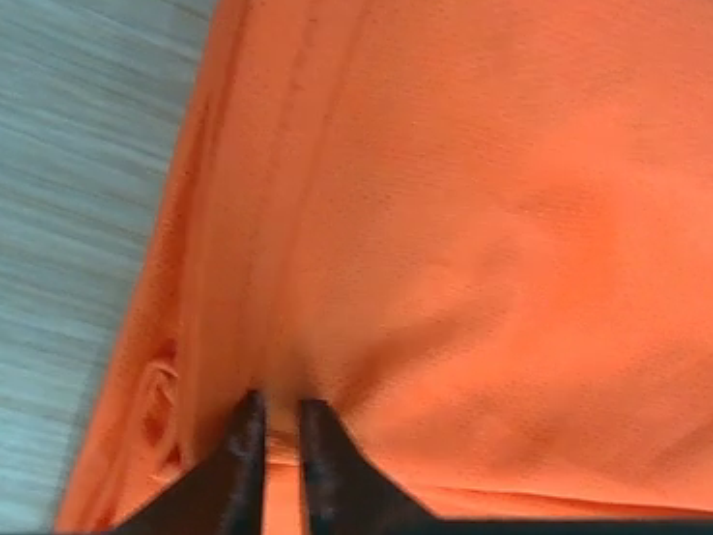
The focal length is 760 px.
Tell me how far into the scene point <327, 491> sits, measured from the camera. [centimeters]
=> The distance from the camera to point <327, 491> is 9.6 cm.
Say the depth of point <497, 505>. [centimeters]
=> From where the picture was taken, point <497, 505> is about 17.2 cm away.
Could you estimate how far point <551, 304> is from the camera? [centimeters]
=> Looking through the camera, point <551, 304> is about 14.9 cm away.
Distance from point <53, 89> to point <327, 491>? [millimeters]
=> The estimated distance from point <53, 89> to point <327, 491> is 73 mm.
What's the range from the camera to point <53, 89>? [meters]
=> Looking through the camera, point <53, 89> is about 0.115 m away.
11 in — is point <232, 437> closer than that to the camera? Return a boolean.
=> true
